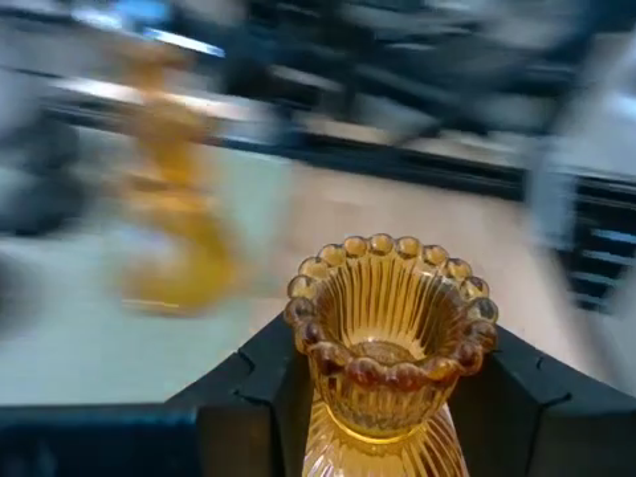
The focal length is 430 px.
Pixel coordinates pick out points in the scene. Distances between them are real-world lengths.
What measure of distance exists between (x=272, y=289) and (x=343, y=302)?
1.079 feet

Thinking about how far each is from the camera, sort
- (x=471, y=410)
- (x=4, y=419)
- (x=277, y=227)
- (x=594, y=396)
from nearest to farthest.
(x=4, y=419) → (x=594, y=396) → (x=471, y=410) → (x=277, y=227)

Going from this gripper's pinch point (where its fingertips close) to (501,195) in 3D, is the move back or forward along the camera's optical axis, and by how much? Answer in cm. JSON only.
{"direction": "forward", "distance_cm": 52.5}

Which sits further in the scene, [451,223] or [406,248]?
[451,223]

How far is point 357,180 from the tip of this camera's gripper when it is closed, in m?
0.516

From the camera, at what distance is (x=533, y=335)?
415 millimetres

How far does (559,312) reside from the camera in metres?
0.447

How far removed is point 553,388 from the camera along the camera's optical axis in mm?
61

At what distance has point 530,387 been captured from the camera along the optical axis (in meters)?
0.061

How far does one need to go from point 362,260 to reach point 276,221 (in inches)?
16.59

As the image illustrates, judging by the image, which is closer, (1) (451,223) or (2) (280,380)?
(2) (280,380)

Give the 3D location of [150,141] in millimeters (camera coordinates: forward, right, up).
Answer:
(292, -112, 65)

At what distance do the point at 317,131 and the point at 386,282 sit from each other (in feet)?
1.995

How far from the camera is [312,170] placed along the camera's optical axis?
2.035 feet

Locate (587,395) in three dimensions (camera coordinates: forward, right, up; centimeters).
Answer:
(5.8, 3.8, -2.2)

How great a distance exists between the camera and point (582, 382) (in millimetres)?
63

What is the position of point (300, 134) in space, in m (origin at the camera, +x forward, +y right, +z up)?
(0.673, -0.027, 0.162)

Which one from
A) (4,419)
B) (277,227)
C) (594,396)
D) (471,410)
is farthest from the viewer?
(277,227)

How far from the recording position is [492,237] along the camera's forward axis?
1.785 ft

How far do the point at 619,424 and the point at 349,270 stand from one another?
61 millimetres

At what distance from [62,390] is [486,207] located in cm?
53.5

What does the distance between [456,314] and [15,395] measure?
0.340 meters

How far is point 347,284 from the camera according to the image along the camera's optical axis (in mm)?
99

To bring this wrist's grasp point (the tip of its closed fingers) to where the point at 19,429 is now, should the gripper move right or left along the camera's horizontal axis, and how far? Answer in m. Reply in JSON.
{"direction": "left", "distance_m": 0.040}

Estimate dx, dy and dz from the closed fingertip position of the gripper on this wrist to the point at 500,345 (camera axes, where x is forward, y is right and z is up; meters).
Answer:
(-0.033, 0.018, 0.001)

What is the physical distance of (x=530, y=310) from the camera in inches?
17.44

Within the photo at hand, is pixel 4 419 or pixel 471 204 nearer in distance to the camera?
pixel 4 419
